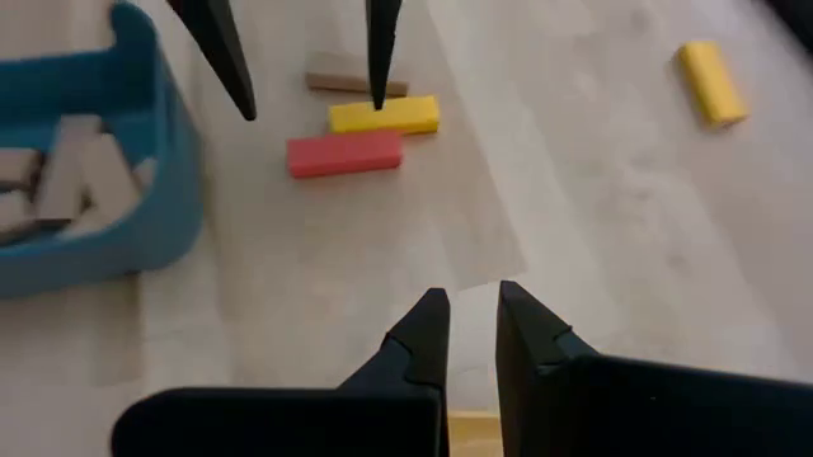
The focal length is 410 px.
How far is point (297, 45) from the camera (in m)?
0.321
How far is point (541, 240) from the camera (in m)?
0.272
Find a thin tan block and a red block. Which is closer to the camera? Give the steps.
Thin tan block: pixel (108, 179), depth ≈ 23.9 cm
Red block: pixel (351, 152), depth ≈ 27.2 cm
Depths: 23.9 < 27.2
Answer: thin tan block
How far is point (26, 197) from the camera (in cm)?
24.6
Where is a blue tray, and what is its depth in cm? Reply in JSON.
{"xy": [114, 83], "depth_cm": 25.6}
